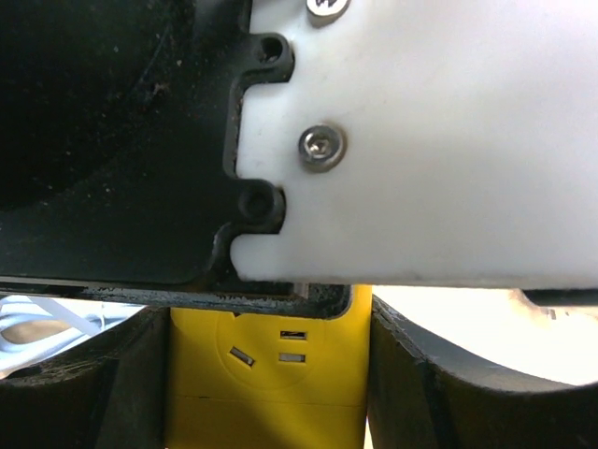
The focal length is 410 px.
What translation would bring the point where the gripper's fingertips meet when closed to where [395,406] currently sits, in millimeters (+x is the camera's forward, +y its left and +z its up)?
(-52, -33, -14)

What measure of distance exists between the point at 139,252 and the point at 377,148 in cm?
3.1

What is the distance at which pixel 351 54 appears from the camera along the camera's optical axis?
47mm

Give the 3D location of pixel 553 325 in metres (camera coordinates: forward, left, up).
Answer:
(0.351, -0.214, -0.086)

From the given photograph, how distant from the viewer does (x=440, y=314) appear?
1.109 ft

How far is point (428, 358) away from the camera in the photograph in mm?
83

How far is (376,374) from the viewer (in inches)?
4.44

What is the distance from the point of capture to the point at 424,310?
0.34 m

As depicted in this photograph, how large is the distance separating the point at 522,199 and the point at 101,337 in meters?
0.09

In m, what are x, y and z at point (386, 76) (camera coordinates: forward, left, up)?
(0.044, -0.009, 0.016)

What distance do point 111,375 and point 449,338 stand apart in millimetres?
308

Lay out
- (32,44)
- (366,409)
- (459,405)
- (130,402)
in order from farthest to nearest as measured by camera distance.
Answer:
(366,409)
(130,402)
(459,405)
(32,44)

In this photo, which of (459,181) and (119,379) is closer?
(459,181)

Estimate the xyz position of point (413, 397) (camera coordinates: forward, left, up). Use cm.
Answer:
(8.4, -2.3, -3.5)

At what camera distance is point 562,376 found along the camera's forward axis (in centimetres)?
33.5

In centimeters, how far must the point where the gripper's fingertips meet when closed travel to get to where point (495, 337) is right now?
26.4

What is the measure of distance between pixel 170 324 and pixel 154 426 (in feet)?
0.09

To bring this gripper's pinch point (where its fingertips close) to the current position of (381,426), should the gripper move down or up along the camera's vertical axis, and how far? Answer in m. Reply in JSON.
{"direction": "down", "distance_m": 0.025}

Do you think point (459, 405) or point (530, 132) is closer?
point (530, 132)

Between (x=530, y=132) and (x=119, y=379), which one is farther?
(x=119, y=379)

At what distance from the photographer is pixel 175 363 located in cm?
11.2

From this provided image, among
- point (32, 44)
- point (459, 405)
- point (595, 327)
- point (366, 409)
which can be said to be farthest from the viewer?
point (595, 327)

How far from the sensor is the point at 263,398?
11.2 cm

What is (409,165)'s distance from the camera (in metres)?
0.04

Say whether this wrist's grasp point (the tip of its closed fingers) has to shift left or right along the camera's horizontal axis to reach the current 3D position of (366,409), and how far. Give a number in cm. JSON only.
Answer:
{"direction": "right", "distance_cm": 3.0}

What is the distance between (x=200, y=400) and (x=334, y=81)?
9.6 centimetres

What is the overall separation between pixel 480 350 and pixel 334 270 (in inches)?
13.13
